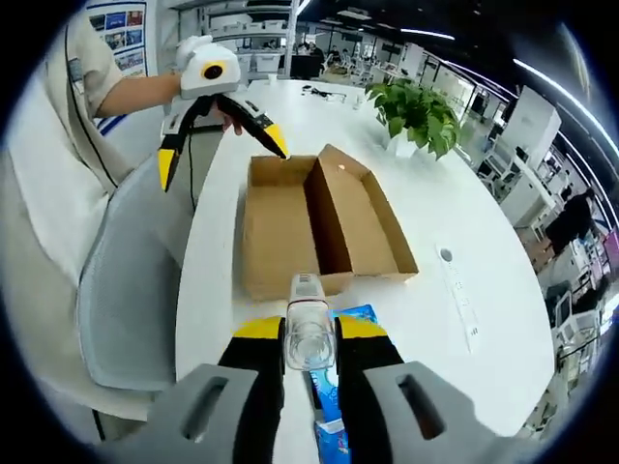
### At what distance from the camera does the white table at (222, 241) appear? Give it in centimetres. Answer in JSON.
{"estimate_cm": 38.4}

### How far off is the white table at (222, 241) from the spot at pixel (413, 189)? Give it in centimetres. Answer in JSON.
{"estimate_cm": 55.5}

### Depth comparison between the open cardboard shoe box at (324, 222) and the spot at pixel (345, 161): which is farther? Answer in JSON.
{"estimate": "spot at pixel (345, 161)"}

